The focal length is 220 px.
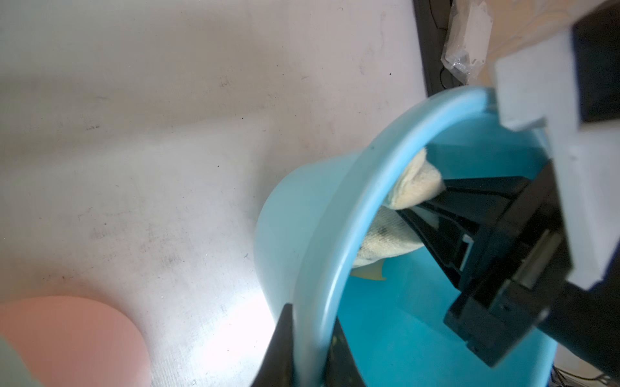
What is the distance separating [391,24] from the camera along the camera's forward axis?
382 mm

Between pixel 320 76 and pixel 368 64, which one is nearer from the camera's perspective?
pixel 320 76

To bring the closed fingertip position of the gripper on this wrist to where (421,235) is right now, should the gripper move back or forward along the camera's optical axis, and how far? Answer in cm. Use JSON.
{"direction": "forward", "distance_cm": 5.0}

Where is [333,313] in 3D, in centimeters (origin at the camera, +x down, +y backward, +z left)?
(3.4, -6.5, -0.7)

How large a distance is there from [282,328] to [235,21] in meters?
0.338

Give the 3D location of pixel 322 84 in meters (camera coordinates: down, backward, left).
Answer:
(-0.152, -0.325, -0.019)

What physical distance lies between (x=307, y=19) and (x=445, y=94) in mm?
323

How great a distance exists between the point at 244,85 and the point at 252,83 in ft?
0.037

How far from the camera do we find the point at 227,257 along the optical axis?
0.265m

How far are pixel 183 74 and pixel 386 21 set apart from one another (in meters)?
0.343

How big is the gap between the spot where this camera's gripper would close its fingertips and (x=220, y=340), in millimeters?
227

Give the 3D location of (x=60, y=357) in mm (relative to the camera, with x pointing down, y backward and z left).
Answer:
(146, -203, 234)

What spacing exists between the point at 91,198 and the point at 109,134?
0.211 feet

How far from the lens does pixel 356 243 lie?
6.0cm

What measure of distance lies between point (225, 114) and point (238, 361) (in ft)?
0.943

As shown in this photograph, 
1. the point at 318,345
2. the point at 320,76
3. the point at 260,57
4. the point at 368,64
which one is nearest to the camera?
the point at 318,345

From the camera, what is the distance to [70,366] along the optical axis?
0.205m

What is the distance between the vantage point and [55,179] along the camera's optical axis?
8.25 inches

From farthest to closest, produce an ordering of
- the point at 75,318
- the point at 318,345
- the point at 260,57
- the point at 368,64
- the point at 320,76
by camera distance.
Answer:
the point at 368,64, the point at 320,76, the point at 260,57, the point at 75,318, the point at 318,345

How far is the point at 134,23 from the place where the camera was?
0.782 feet

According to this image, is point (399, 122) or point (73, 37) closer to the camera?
point (399, 122)

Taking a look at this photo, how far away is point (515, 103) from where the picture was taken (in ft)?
0.256

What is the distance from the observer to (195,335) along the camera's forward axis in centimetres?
24.9

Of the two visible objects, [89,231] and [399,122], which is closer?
[399,122]

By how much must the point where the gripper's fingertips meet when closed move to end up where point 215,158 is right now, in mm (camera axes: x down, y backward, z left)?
(-89, -169, 114)

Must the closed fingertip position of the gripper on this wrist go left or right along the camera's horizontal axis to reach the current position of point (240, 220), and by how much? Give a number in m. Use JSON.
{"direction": "left", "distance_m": 0.087}

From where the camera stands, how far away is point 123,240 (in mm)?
228
